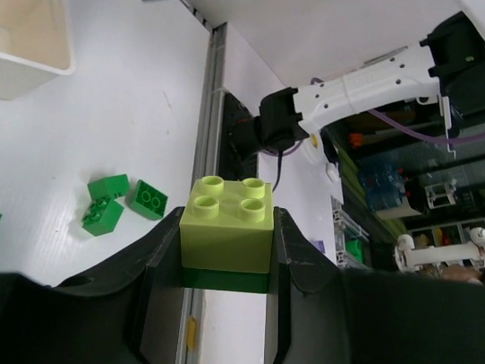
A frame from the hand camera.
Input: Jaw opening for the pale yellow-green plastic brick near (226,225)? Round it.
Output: 3 cm
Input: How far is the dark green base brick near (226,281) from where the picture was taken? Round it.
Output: 13 cm
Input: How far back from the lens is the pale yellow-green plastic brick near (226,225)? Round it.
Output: 12 cm
